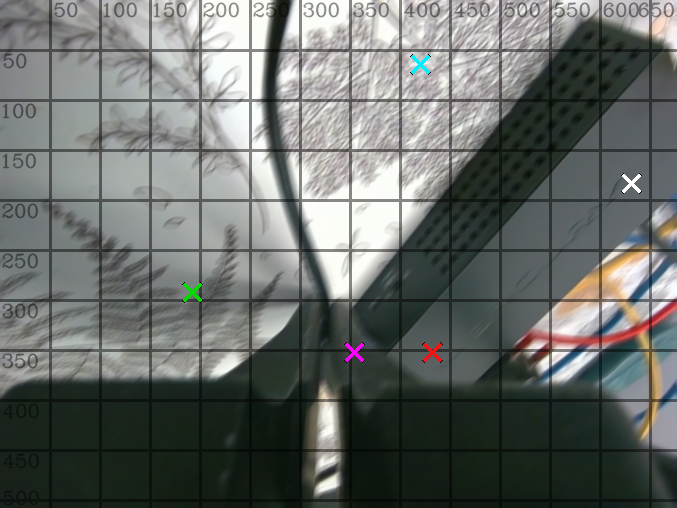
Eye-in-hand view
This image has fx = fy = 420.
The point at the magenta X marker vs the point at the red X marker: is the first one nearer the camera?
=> yes
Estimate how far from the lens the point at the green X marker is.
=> about 126 mm
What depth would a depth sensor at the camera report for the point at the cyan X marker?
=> about 108 mm
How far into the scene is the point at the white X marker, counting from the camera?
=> about 150 mm
